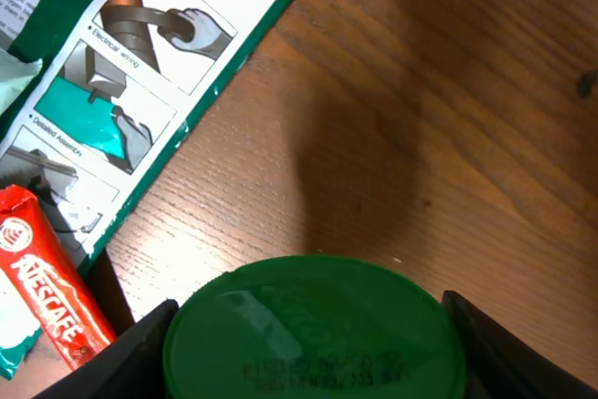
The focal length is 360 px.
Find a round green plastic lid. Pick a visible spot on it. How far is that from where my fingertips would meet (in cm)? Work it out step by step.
Where the fingertips would meet: pixel (303, 330), depth ≈ 9.5 cm
Round green plastic lid: pixel (309, 327), depth ≈ 7.5 cm
Forward = object depth - fingertip depth = 7.5 - 9.5 = -2.0 cm
Right of the fingertips ≈ 0.1 cm
Down from the fingertips ≈ -0.8 cm
Straight-line distance = √(forward² + right² + down²) = √((-2.0)² + 0.1² + (-0.8)²) = 2.2 cm
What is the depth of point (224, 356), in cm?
7.1
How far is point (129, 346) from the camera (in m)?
0.07
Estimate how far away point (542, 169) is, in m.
0.20
